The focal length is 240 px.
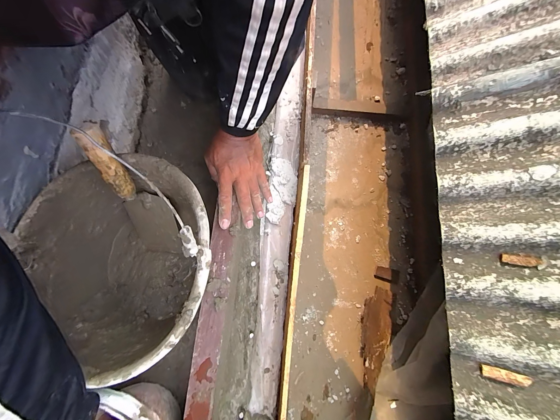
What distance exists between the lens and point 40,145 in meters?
0.378

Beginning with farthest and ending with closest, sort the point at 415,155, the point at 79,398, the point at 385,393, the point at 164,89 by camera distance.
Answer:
the point at 415,155
the point at 385,393
the point at 164,89
the point at 79,398

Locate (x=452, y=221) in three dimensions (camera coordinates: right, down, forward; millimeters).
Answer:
(257, 18, 361)

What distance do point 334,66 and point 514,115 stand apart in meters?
0.827

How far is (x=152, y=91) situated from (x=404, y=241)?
0.907 metres

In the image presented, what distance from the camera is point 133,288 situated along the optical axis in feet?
1.588

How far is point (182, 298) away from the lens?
1.539 ft

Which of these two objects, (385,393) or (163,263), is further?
(385,393)

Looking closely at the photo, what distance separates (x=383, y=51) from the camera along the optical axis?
3.470ft

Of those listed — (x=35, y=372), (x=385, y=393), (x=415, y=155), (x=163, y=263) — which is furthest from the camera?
(x=415, y=155)

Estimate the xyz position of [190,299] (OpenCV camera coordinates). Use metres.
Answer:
(-0.120, 0.120, 0.323)

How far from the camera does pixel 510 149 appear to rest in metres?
0.349

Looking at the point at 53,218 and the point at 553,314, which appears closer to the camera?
the point at 553,314

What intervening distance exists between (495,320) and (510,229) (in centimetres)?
12.4

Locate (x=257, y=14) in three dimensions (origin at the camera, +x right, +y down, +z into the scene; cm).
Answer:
(-2.3, -19.4, 24.0)

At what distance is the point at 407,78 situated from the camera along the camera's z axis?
996mm

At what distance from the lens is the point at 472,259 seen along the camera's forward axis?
13.80 inches

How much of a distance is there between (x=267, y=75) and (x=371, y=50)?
3.195ft

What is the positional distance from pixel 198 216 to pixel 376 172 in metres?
0.754

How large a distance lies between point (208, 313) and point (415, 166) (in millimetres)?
870

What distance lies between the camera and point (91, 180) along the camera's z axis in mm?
389

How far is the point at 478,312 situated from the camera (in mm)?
338
